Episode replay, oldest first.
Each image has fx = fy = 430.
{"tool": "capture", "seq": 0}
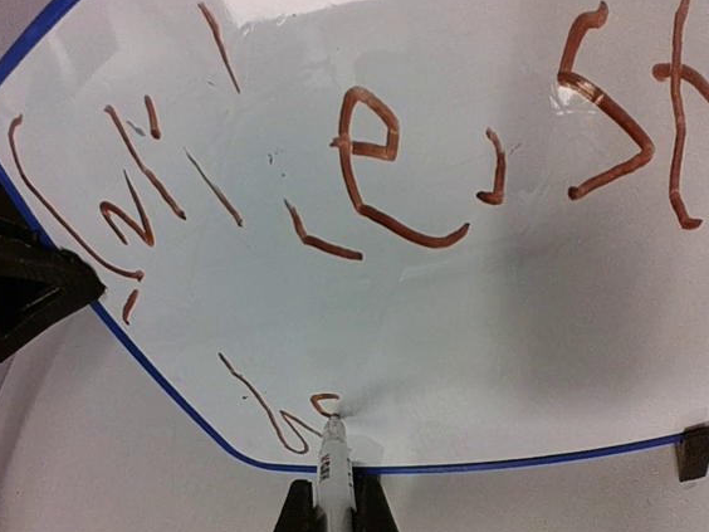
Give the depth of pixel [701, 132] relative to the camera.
roughly 7.1 cm
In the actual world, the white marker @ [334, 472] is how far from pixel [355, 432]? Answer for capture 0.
roughly 6.6 cm
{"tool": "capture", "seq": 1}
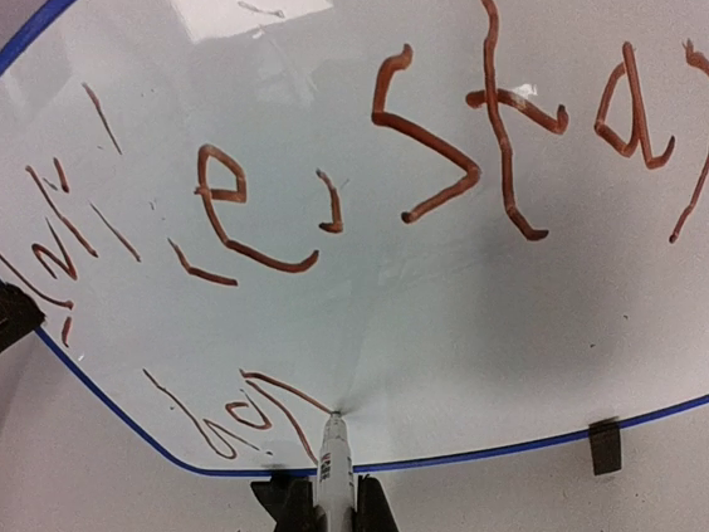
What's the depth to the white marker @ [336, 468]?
roughly 10.8 cm
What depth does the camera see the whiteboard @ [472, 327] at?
roughly 12.6 cm
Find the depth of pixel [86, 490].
roughly 25.9 cm
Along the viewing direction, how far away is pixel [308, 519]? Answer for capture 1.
roughly 7.3 cm
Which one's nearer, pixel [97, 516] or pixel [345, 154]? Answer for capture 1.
pixel [345, 154]
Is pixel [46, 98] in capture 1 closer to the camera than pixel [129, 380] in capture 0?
yep
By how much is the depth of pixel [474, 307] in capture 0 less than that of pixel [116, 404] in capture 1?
6.7 cm
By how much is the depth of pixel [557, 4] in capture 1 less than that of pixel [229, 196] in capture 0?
3.6 cm
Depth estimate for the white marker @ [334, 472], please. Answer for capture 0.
roughly 10.0 cm
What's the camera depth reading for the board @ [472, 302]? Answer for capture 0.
roughly 11.3 cm
